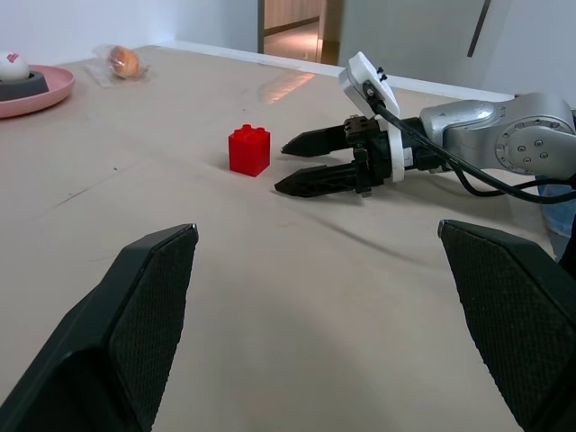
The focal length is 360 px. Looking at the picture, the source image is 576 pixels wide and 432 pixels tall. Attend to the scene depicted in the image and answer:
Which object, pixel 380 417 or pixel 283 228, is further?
pixel 283 228

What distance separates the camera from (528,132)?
0.864ft

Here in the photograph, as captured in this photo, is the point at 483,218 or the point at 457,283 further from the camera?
the point at 483,218

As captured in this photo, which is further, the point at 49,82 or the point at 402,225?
the point at 49,82

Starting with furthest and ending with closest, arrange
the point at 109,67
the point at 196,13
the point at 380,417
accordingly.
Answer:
the point at 196,13 > the point at 109,67 > the point at 380,417

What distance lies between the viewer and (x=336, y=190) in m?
0.31

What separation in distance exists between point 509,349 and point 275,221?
0.23m

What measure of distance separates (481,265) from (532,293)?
0.02m

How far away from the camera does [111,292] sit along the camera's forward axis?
65mm

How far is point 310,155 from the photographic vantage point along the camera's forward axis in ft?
1.23

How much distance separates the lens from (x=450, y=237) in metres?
0.09

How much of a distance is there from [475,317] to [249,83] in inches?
23.80

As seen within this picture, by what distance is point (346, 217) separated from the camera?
0.30m

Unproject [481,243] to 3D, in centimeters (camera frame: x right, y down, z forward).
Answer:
(4.4, 0.6, 8.0)

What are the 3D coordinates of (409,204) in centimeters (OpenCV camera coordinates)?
(10.8, -1.0, 31.7)

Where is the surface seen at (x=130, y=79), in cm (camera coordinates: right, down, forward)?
(-27.1, -23.6, 61.0)

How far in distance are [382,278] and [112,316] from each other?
20.8cm

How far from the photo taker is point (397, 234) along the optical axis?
0.28 metres

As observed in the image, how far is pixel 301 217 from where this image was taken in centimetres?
29.8

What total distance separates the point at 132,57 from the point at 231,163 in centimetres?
35.3

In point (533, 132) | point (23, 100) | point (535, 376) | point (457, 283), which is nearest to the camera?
point (535, 376)

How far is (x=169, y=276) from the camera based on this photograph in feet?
0.27

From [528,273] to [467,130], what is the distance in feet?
0.82
